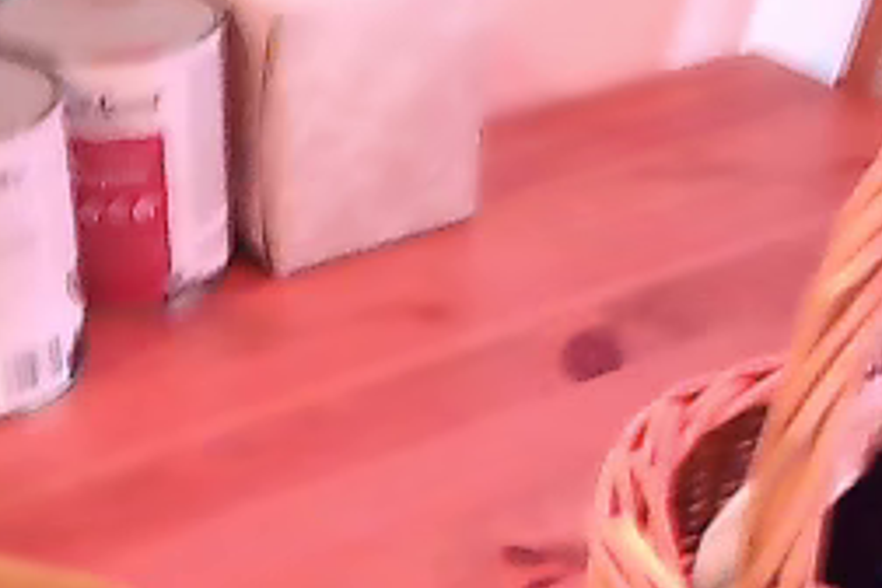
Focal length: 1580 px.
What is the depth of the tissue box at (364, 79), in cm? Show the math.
Real size ≈ 11.4 cm
Edges: (234, 111), (476, 53)
Size in pixels = √((476 − 234)² + (111 − 53)²) = 249 px
Distance from the camera = focal length × real size / size in pixels = 1580 × 11.4 / 249 = 72.3 cm
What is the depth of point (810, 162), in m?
0.824
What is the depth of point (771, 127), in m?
0.859
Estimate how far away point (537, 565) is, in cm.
54.9
